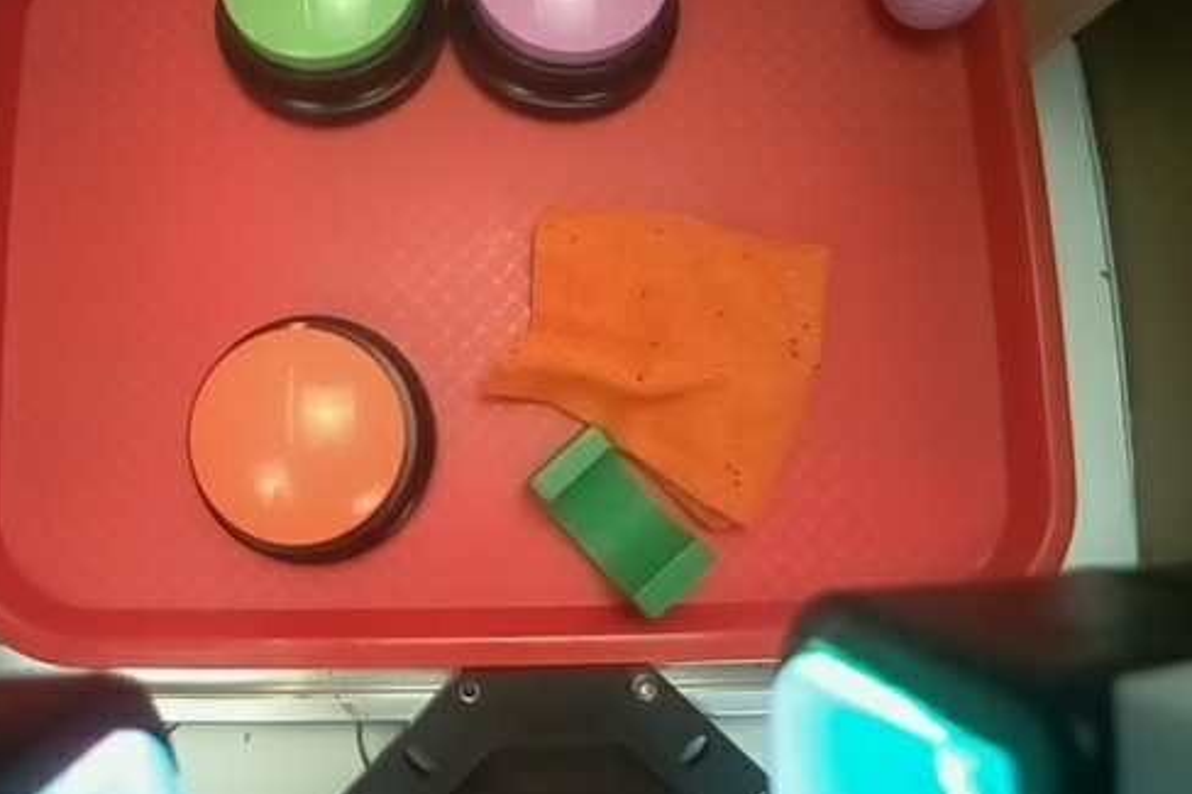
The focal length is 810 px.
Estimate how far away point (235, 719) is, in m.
0.277
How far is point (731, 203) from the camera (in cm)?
29.6
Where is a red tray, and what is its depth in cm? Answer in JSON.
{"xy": [91, 201], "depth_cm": 29.2}
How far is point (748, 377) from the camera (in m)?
0.285
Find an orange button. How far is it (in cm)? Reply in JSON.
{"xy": [304, 438], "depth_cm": 25.2}
